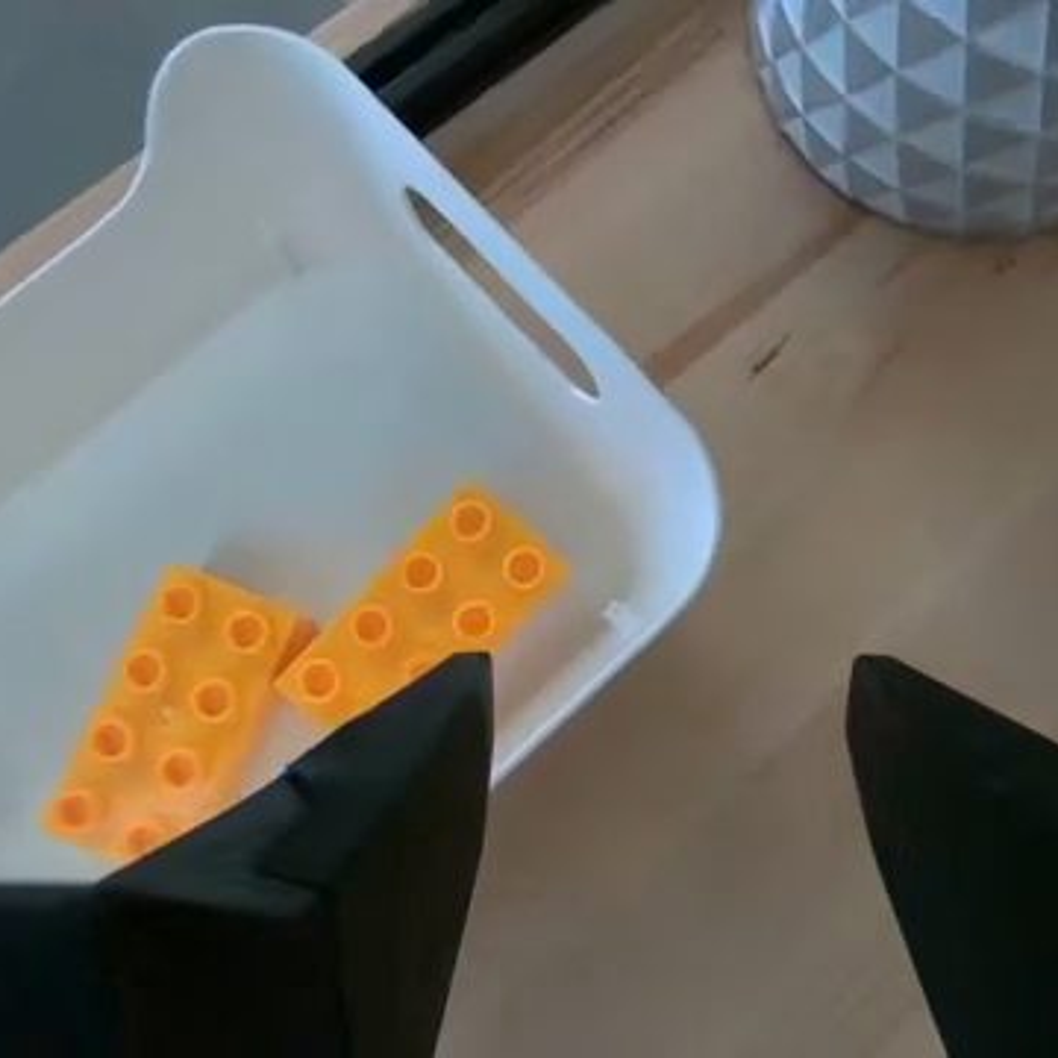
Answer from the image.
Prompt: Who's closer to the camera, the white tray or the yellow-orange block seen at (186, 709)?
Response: Looks like the yellow-orange block.

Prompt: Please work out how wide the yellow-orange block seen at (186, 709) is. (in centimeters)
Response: That'd be about 3.4 cm.

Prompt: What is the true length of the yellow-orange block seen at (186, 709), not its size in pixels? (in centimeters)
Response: Around 6.2 cm long.

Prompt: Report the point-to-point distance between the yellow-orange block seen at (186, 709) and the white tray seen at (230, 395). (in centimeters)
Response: ~8.1 cm

